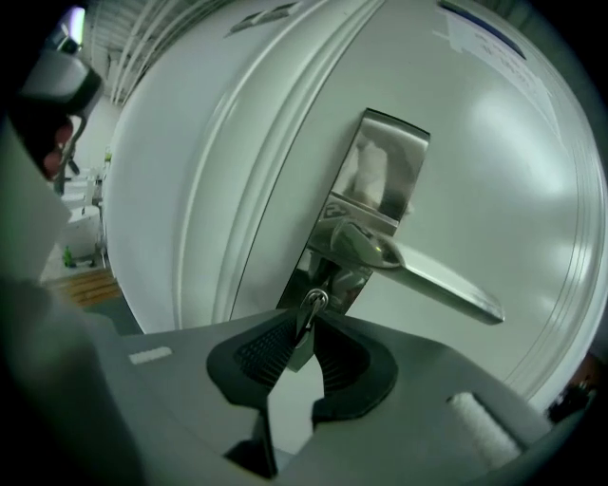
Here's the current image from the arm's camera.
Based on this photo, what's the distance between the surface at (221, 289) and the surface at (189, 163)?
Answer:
about 0.200 m
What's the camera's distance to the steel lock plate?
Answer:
about 0.108 m
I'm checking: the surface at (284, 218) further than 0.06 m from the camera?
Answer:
yes
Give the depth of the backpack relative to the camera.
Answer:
can't see any backpack
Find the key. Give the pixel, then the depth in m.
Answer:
(311, 305), 0.143 m
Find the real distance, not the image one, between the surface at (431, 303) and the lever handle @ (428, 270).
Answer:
about 0.038 m
